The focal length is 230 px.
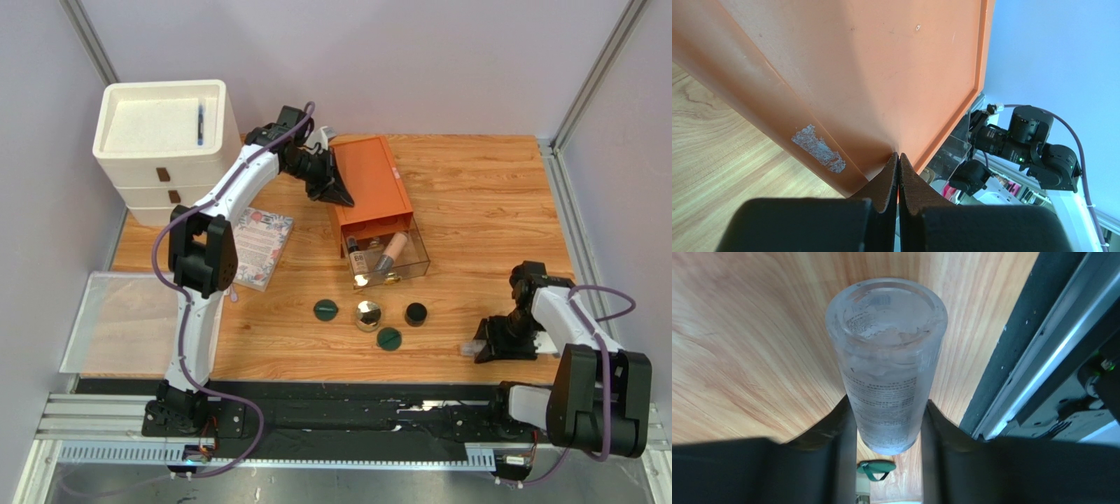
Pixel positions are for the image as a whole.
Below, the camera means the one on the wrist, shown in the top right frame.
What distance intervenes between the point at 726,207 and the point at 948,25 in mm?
267

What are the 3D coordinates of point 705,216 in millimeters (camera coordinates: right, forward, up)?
(-187, 217, -85)

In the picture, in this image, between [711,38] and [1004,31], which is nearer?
[711,38]

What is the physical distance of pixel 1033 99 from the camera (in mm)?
671

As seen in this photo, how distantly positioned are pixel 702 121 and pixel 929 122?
0.181 meters

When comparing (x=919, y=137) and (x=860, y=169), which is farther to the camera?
(x=919, y=137)

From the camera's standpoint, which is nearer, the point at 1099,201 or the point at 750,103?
the point at 750,103

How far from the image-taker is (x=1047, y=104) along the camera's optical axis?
0.656 metres

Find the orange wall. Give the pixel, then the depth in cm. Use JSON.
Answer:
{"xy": [882, 68], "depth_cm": 10.4}

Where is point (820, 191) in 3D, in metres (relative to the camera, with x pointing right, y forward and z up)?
(-0.116, 0.335, -0.093)

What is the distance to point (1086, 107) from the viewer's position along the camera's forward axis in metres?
0.592

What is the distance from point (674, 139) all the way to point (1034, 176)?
51.7cm

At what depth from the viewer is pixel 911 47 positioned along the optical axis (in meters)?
0.114

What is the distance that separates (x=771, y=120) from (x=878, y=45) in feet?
0.172

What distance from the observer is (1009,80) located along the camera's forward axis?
681 millimetres

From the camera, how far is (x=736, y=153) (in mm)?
213

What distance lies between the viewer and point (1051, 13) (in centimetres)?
52.4

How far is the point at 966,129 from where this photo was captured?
1.647 ft
